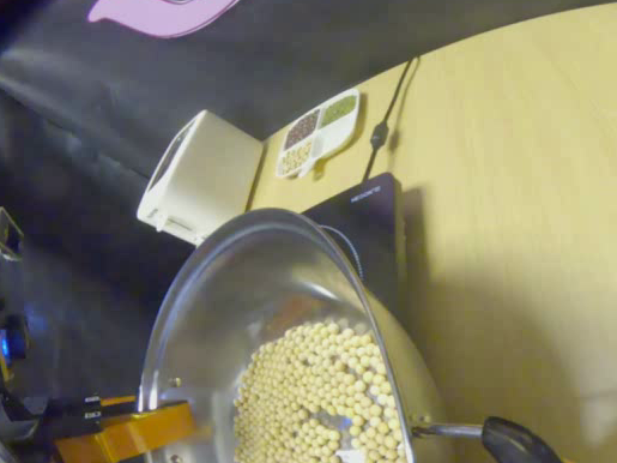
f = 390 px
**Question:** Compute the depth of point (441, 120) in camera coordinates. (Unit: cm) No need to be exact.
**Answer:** 44 cm

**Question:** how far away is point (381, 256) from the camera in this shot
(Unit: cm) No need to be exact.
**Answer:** 32 cm

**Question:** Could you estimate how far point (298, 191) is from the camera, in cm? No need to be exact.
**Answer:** 58 cm

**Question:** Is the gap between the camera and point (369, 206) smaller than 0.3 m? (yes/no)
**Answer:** no

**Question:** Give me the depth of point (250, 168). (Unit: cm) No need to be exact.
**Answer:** 71 cm

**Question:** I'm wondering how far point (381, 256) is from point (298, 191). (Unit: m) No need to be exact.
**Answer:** 0.29 m

